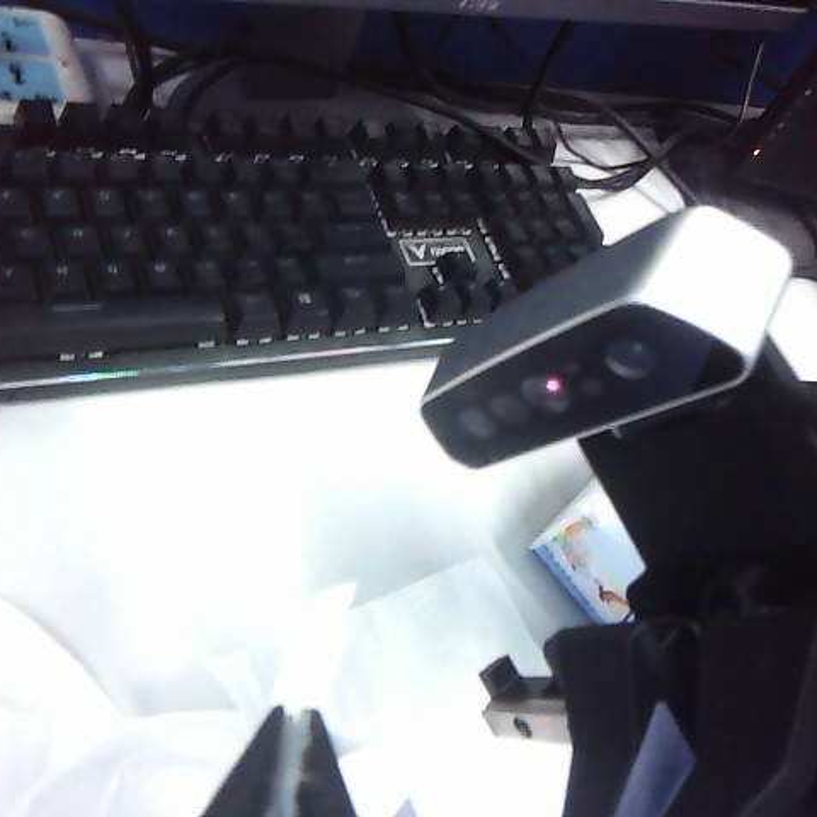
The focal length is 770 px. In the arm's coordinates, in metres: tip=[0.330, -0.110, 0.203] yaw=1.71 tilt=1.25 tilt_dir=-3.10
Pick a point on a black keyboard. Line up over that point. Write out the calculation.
Black keyboard: pixel (203, 240)
Where the gripper would land: below the image
Error right in the image ≈ -0.032 m
Error up in the image ≈ 0.244 m
Image right, in the arm's axes = (cos(yaw), sin(yaw)) = (cos(1.71), sin(1.71)) = (-0.139, 0.990)
Image up, in the arm's axes = (-sin(yaw), cos(yaw)) = (-0.990, -0.139)
Move = error right × image right + error up × image up = -0.032 × (-0.139, 0.990) + 0.244 × (-0.990, -0.139) = (-0.237, -0.066) m
Goal = tip + move = (0.330, -0.110) + (-0.237, -0.066) = (0.093, -0.176) m
Length of the move = √((-0.237)² + (-0.066)²) = 0.246 m
Already lined up (within 0.02 m)? 0.246 ≥ 0.02, so no
